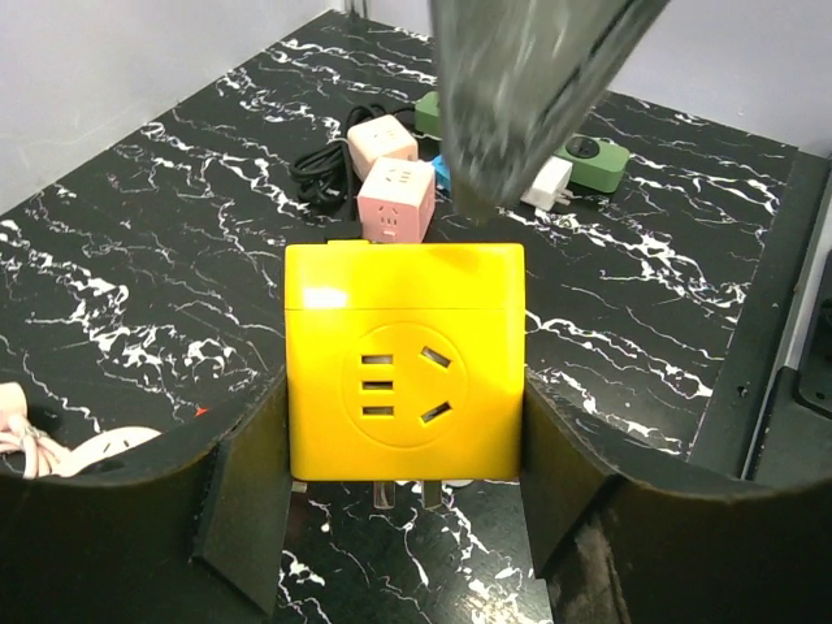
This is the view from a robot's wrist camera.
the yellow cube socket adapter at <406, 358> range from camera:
12.5 cm
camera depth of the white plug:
51.0 cm
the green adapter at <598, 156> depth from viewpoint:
53.6 cm
